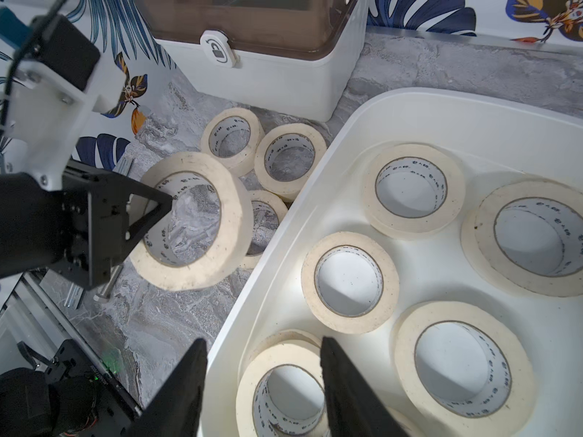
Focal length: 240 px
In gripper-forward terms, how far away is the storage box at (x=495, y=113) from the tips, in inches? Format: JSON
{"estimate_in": 9.0}
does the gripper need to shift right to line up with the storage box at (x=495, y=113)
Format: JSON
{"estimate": true}
